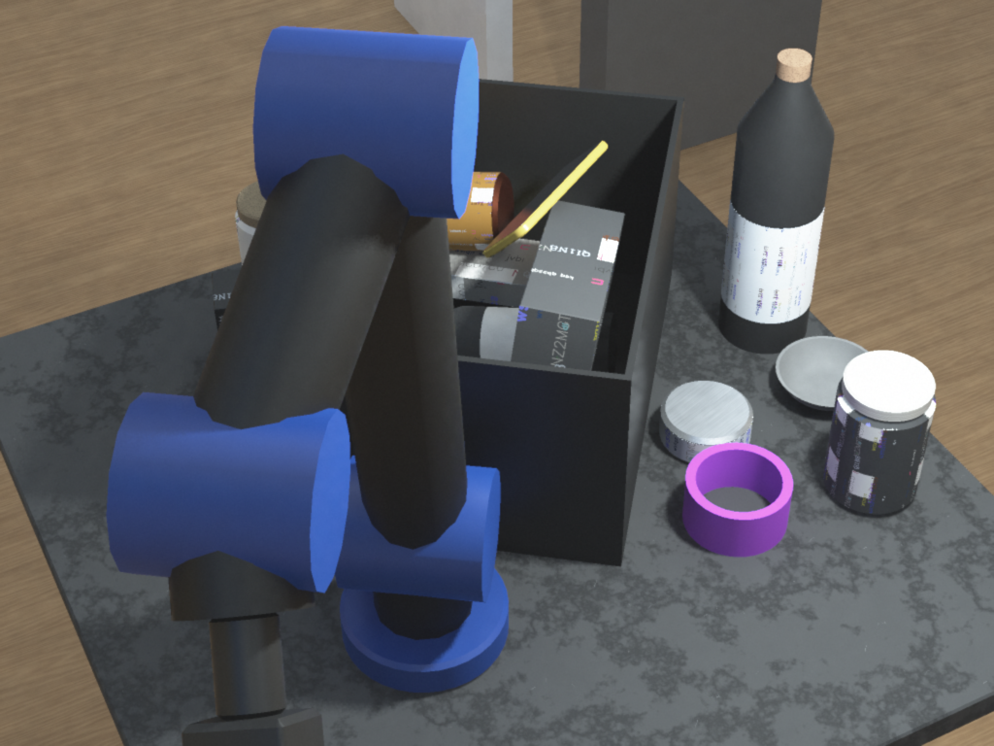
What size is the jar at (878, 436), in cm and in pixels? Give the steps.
Real span ≈ 14.6 cm
Endpoints: (866, 513), (893, 352)
Span in pixels = √((893 - 866)² + (513 - 352)²) = 163 px
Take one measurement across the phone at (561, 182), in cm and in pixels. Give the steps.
Real span ≈ 15.5 cm
Endpoints: (489, 257), (602, 141)
Span in pixels = √((602 - 489)² + (257 - 141)²) = 162 px
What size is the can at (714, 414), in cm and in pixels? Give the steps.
Real span ≈ 8.8 cm
Endpoints: (659, 432), (749, 403)
Span in pixels = √((749 - 659)² + (432 - 403)²) = 95 px
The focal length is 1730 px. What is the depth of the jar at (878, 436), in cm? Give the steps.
Depth = focal length × real span / span in pixels = 1730 × 14.6 / 163 = 155.0 cm
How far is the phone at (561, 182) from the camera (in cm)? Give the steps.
Depth = focal length × real span / span in pixels = 1730 × 15.5 / 162 = 165.5 cm
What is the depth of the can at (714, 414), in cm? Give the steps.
Depth = focal length × real span / span in pixels = 1730 × 8.8 / 95 = 160.3 cm
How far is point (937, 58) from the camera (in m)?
3.365
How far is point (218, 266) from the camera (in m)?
2.920
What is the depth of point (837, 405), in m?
1.497
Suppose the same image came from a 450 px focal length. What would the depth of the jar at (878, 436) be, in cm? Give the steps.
Depth = focal length × real span / span in pixels = 450 × 14.6 / 163 = 40.3 cm
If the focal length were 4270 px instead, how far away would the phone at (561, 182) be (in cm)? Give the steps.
Depth = focal length × real span / span in pixels = 4270 × 15.5 / 162 = 408.5 cm
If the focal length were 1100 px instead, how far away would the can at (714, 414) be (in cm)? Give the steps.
Depth = focal length × real span / span in pixels = 1100 × 8.8 / 95 = 101.9 cm
